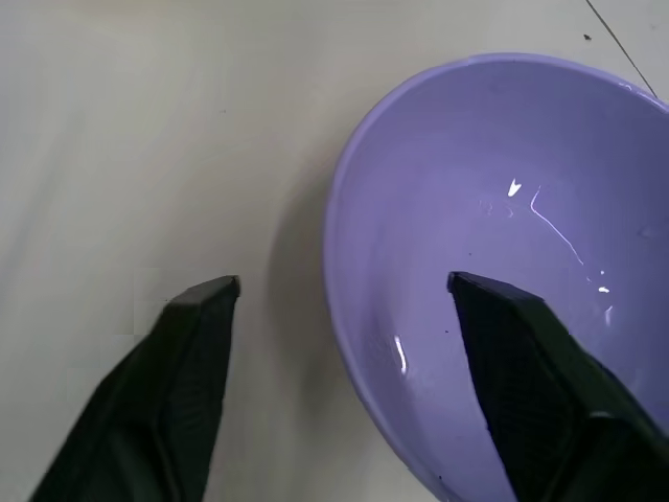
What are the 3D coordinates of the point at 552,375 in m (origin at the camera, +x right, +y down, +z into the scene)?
(0.034, 0.019, 0.062)

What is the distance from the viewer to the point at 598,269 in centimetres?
15.7

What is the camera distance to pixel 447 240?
0.153m

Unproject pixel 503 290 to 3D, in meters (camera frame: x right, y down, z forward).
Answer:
(0.035, 0.008, 0.084)

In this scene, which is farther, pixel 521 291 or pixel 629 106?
pixel 629 106

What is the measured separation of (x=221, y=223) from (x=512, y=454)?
0.392 feet

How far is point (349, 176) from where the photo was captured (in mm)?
110

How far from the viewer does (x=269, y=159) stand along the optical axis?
0.545ft

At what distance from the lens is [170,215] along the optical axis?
0.504 feet

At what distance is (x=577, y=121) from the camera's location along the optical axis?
0.484 ft

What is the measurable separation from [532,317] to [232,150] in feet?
0.430

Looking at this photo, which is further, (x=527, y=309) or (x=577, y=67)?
(x=577, y=67)

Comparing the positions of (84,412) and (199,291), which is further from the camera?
(199,291)

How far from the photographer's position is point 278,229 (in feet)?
0.511

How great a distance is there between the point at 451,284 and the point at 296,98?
114 millimetres

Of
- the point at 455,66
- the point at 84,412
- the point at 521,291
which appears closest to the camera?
the point at 84,412

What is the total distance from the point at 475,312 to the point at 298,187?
0.308ft

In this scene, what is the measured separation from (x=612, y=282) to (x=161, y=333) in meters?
0.161

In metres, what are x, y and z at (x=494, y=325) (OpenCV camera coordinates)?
(0.032, 0.015, 0.079)

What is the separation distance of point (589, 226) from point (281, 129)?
128 mm

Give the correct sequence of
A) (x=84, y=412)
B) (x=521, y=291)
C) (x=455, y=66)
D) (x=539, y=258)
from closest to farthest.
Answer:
(x=84, y=412) → (x=521, y=291) → (x=455, y=66) → (x=539, y=258)

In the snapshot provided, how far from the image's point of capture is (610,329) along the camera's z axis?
15.2 cm

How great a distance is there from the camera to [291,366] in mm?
135
